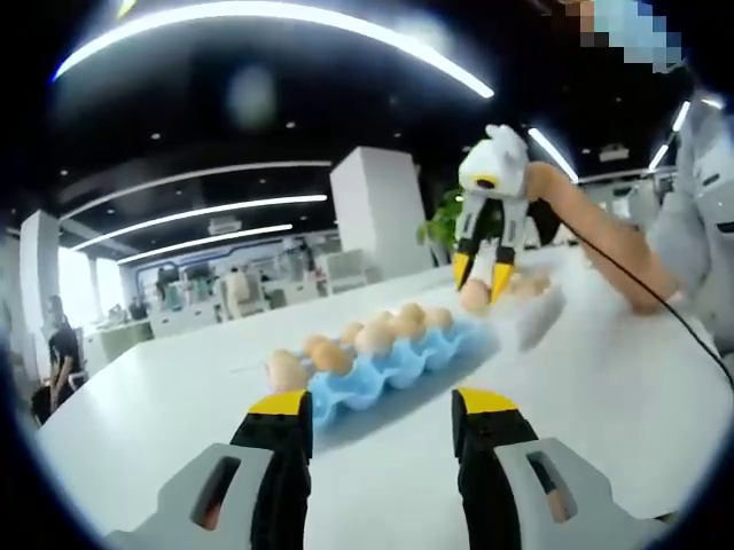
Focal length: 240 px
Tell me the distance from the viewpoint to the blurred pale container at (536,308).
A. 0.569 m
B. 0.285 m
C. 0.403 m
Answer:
B
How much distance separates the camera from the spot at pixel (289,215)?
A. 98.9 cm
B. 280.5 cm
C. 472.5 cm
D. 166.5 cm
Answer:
C
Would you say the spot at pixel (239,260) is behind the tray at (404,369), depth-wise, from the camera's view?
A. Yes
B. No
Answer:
A
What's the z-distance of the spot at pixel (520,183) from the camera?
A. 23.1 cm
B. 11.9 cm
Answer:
A
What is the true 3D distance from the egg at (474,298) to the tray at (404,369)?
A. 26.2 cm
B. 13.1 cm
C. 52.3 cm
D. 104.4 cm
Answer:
B
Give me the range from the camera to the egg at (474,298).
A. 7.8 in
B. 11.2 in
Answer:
B
